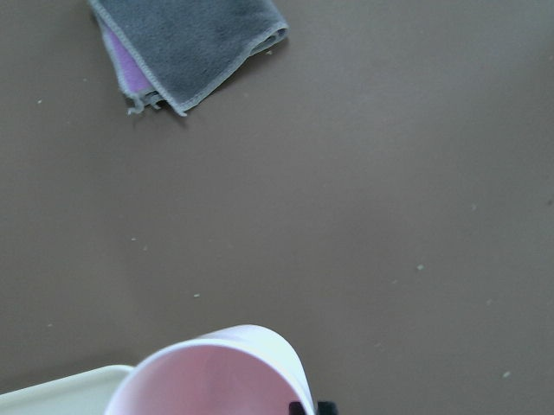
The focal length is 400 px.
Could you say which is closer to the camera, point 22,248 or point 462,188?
point 462,188

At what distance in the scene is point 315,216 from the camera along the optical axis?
0.28 m

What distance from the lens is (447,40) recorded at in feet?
0.94

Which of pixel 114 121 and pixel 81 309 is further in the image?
pixel 114 121

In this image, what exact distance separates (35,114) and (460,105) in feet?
1.06

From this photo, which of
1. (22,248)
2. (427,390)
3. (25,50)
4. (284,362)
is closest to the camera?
(284,362)

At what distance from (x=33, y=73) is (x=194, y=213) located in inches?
7.16

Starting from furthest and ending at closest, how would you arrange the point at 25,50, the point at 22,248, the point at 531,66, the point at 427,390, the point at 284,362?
1. the point at 25,50
2. the point at 22,248
3. the point at 531,66
4. the point at 427,390
5. the point at 284,362

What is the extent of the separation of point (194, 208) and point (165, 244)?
33 mm

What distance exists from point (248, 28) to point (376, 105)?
4.27 inches

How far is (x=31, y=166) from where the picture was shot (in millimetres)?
310

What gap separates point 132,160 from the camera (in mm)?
300

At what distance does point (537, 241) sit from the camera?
25.7 centimetres

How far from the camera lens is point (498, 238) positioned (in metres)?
0.26

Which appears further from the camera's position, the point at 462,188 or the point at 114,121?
the point at 114,121

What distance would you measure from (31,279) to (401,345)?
0.27 meters

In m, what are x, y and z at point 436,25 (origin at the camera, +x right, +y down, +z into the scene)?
(0.114, -0.130, 0.288)

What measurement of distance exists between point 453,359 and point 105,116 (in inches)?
11.83

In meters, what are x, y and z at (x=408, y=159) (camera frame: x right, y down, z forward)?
(0.089, -0.032, 0.275)

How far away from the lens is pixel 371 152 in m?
0.28

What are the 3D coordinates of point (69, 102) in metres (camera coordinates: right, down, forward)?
(-0.164, -0.082, 0.315)

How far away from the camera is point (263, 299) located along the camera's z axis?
27.3 centimetres

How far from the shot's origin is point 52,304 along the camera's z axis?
0.953 ft
